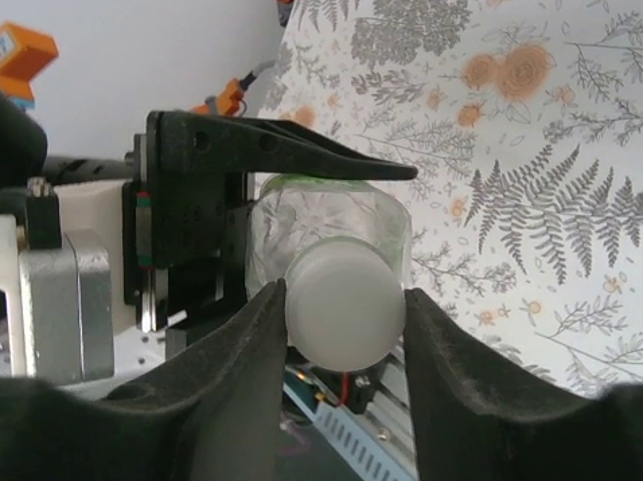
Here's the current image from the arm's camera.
I want to know how far pixel [595, 216] is from the camera. Give it in centimetres. Roughly is fine. Leave out the unit. Answer: 36
How far is pixel [238, 366] from me, looking through this camera? Give it in centimetres. Roughly is fine. Leave out the unit. Answer: 9
From the camera, how far is pixel [120, 290]? Give it in centimetres. Roughly is fine. Leave out the unit. Answer: 21
For my depth test, please say which of pixel [460, 135] and pixel [141, 61] is the farther object. Answer: pixel [141, 61]
I'd like the distance from the camera to pixel [490, 237]. Give it in centimetres. Roughly is fine. Leave out the unit. Answer: 42
Depth reading at pixel [314, 379]? Give it in centimetres. Roughly is fine. Leave out the unit. Answer: 55
